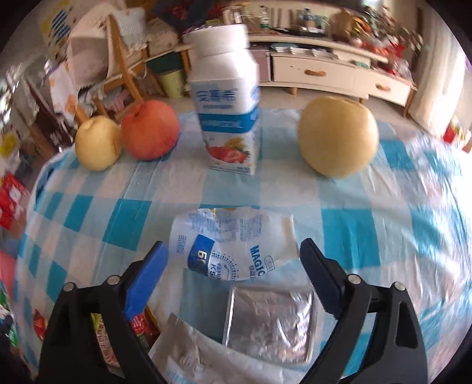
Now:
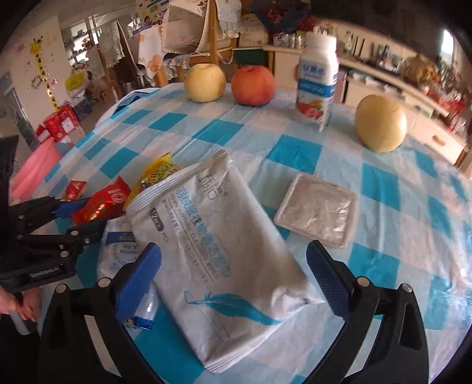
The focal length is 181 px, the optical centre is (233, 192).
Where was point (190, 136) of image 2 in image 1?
[100, 239]
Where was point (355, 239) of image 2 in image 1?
[322, 338]
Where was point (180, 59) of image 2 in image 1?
[94, 90]
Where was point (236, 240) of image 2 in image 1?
out of view
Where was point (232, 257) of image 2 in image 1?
out of view
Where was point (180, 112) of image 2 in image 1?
[86, 192]
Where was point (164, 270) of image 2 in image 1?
out of view
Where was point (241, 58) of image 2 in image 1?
[156, 67]
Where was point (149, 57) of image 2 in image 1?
[64, 99]
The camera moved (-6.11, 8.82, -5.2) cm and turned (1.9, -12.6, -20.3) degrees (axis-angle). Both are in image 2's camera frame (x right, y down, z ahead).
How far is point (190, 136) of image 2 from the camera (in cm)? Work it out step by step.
Same point in image 1: (100, 239)
Lens distortion: too large to triangulate
Depth ≈ 24.0 cm
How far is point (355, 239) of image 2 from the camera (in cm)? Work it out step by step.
Same point in image 1: (322, 338)
Lens distortion: too large to triangulate
Depth ≈ 12.3 cm
